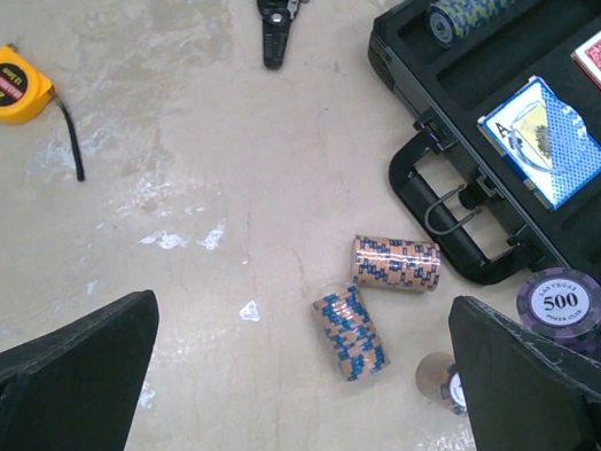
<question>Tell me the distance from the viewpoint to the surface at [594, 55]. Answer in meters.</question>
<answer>Around 0.397 meters.</answer>
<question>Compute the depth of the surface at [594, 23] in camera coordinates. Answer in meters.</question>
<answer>Depth: 0.410 meters.</answer>
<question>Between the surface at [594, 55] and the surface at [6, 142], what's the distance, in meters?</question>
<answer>That's roughly 0.510 meters.</answer>
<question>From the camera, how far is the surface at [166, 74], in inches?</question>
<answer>The camera is 17.9 inches from the surface at [166, 74].</answer>
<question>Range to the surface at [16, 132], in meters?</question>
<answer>It's 0.445 meters away.</answer>
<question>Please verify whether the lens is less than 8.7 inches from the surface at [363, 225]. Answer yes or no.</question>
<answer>No</answer>
